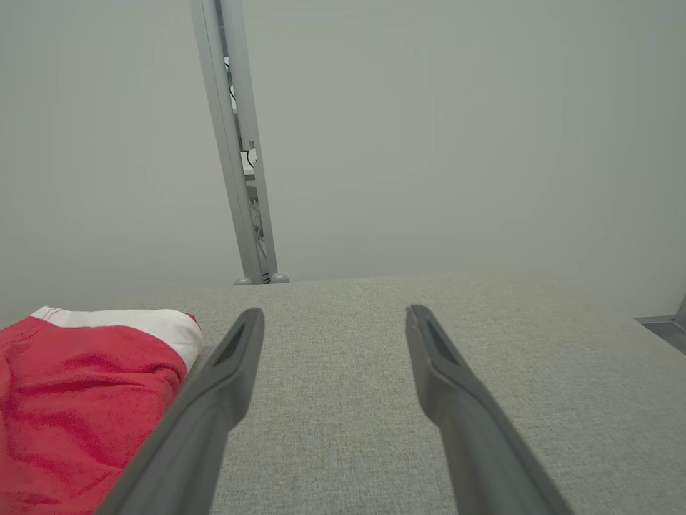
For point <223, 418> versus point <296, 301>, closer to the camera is point <223, 418>.
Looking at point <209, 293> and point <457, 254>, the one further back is point <457, 254>.
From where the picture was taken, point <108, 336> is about 24 cm away.
